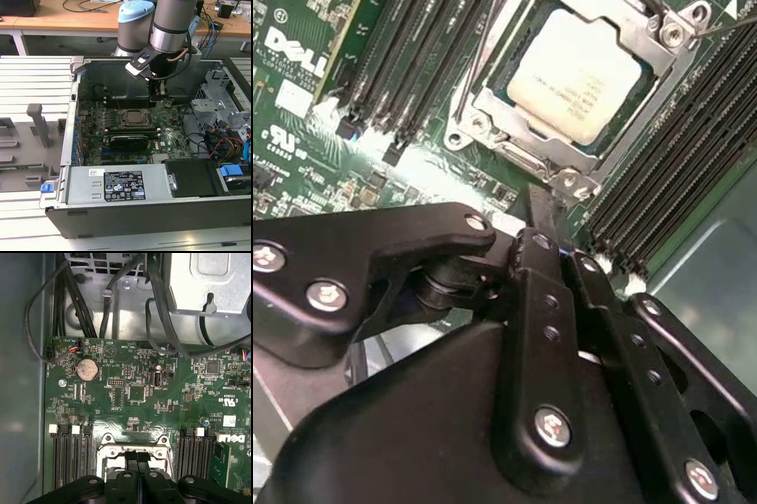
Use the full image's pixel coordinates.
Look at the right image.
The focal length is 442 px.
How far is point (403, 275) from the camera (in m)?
0.10
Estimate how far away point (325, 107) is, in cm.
16.9
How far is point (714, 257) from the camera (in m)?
0.20
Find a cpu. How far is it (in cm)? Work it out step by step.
Position in the image: (575, 77)
Edge pixels: (544, 121), (609, 25)
Span in the image = √((609 - 544)² + (121 - 25)²) = 116 px
True span ≈ 4.4 cm
Distance = focal length × true span / span in the image = 442 × 4.4 / 116 = 16.8 cm
